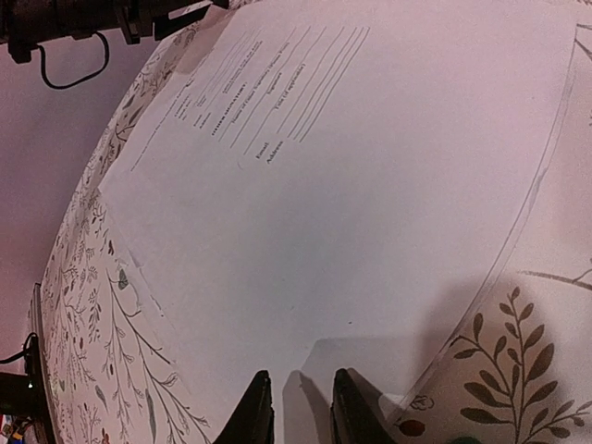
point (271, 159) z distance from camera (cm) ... 14.6
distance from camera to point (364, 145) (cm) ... 11.8
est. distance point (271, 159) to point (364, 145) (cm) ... 4.8
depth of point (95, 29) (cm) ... 19.4
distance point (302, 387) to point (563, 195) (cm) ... 10.8
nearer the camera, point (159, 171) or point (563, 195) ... point (563, 195)
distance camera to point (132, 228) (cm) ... 21.4
